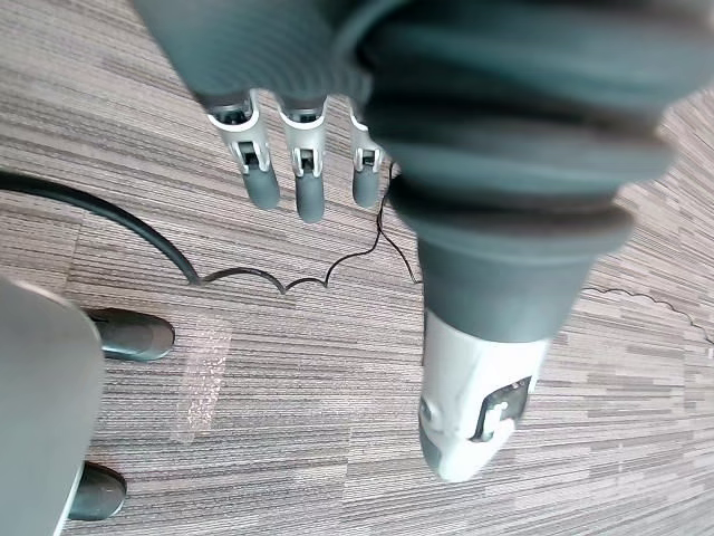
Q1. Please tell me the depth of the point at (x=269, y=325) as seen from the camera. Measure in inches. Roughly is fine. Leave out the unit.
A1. 24

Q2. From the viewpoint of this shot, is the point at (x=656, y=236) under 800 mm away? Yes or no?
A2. no

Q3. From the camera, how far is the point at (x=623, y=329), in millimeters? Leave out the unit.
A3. 1139

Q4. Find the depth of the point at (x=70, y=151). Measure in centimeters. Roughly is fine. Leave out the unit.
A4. 49

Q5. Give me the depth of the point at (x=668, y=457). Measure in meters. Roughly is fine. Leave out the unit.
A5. 1.23

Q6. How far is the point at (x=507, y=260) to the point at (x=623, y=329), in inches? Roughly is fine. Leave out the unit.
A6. 54

